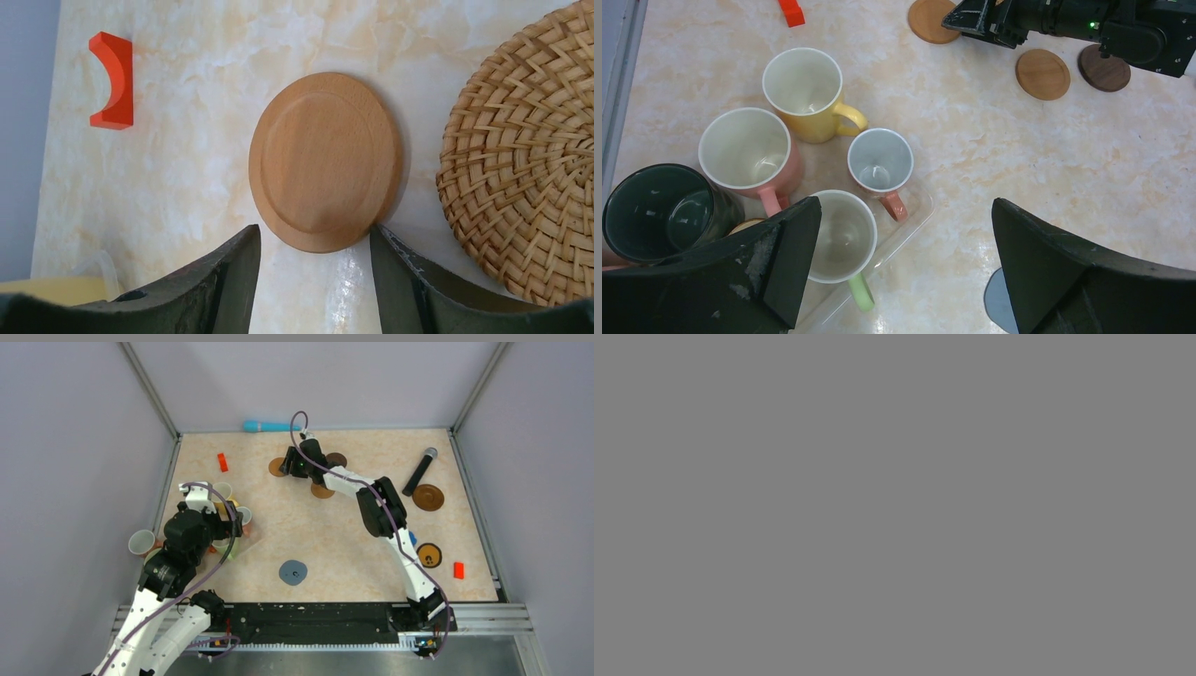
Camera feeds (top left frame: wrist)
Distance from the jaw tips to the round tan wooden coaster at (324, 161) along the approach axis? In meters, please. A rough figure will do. Approx. 0.03 m.
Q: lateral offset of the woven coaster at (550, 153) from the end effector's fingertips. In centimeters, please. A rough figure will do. Roughly 8 cm right for the woven coaster at (550, 153).
